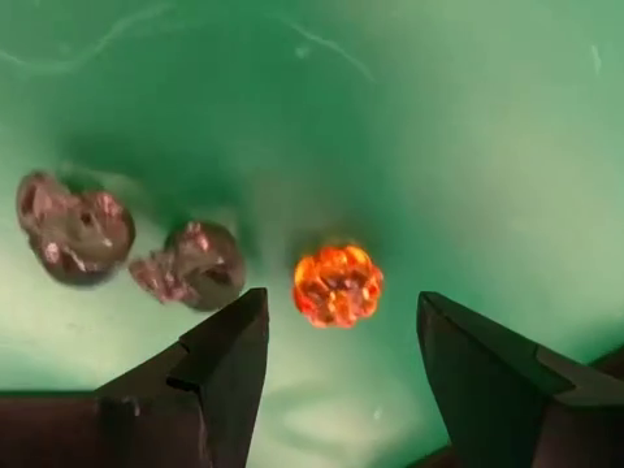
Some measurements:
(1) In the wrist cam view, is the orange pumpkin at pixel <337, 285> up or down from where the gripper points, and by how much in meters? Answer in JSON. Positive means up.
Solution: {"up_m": 0.009}
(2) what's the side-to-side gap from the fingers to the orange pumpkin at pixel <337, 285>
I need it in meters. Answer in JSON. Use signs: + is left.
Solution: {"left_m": 0.003}
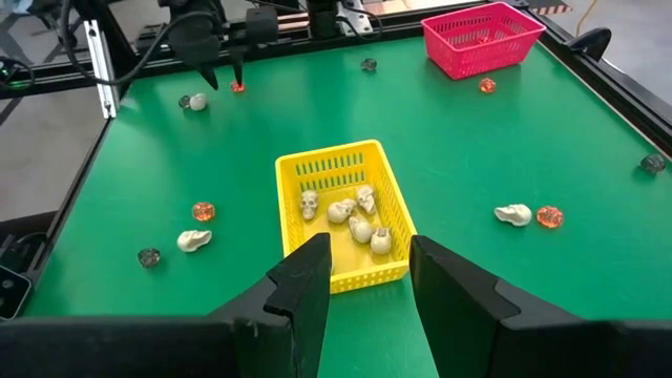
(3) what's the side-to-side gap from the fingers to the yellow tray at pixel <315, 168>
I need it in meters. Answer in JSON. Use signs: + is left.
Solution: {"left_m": 0.037}
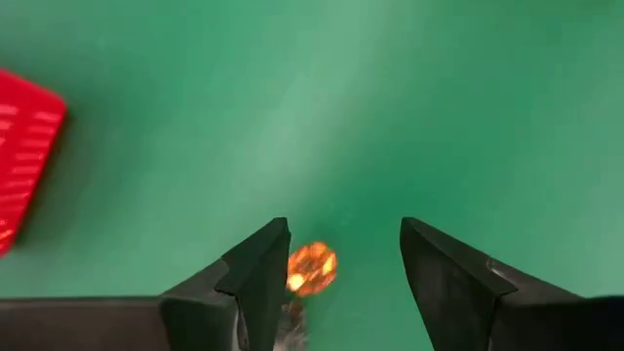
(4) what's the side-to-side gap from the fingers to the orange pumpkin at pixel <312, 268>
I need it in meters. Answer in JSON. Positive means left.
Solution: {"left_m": 0.011}
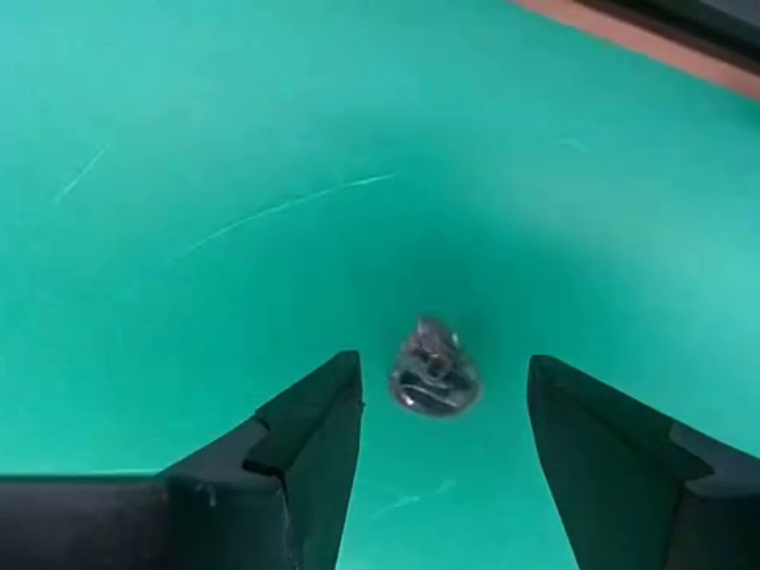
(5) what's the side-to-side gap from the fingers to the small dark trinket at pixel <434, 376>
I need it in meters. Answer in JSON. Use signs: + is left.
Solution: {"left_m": 0.002}
